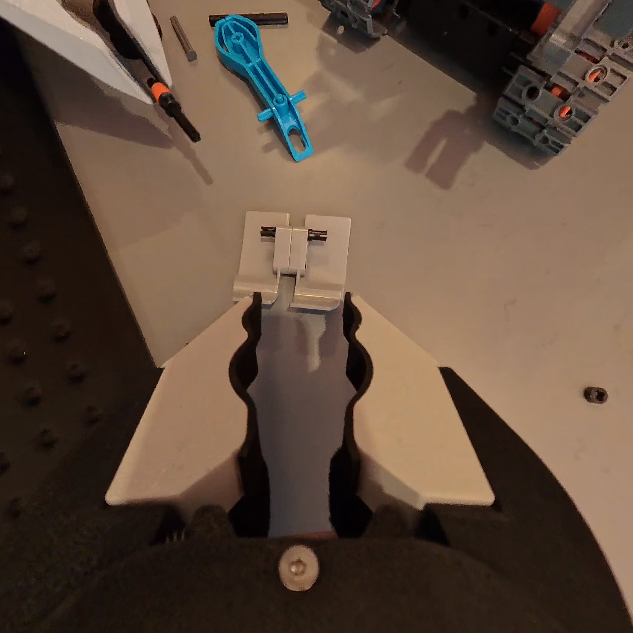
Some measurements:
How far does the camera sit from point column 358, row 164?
Somewhere near 0.191 metres.

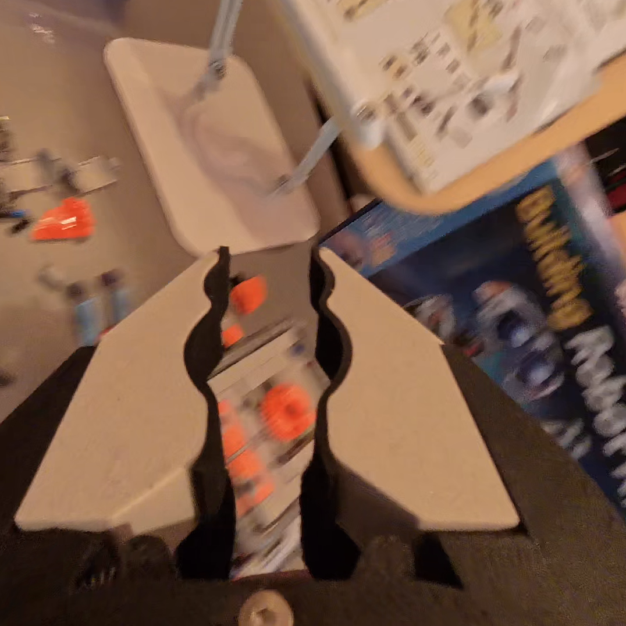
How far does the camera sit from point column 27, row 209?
Somewhere near 0.307 metres.

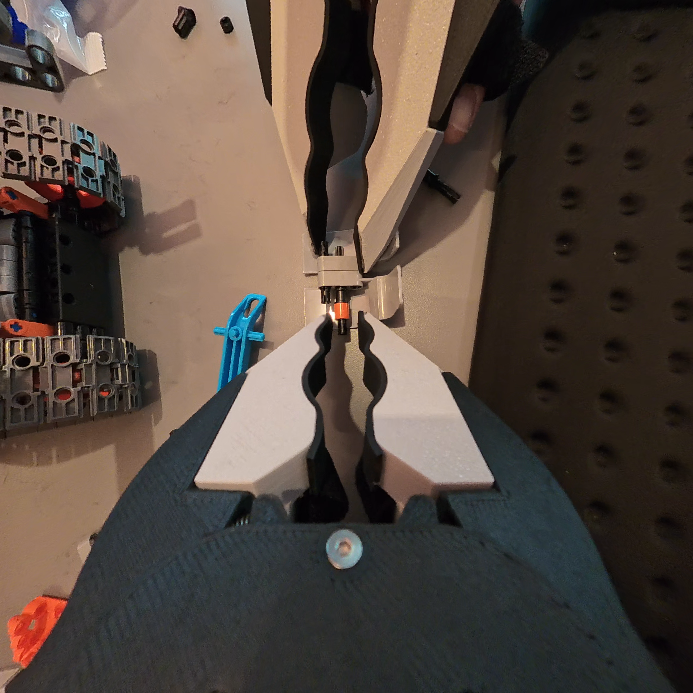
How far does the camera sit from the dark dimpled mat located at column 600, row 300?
Somewhere near 0.123 metres.

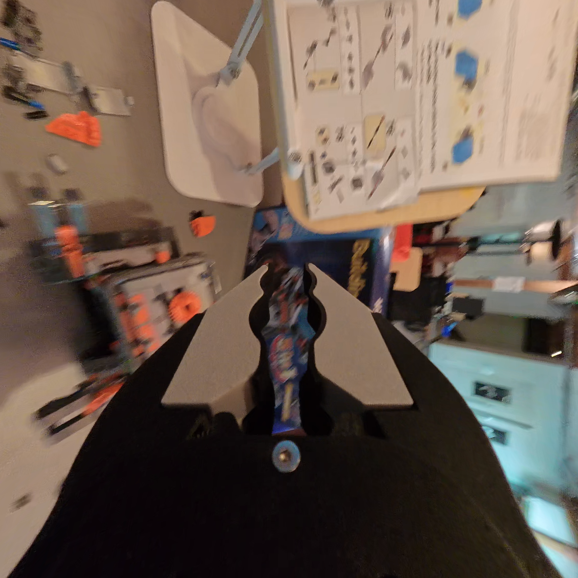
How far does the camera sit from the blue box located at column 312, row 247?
Somewhere near 0.342 metres.

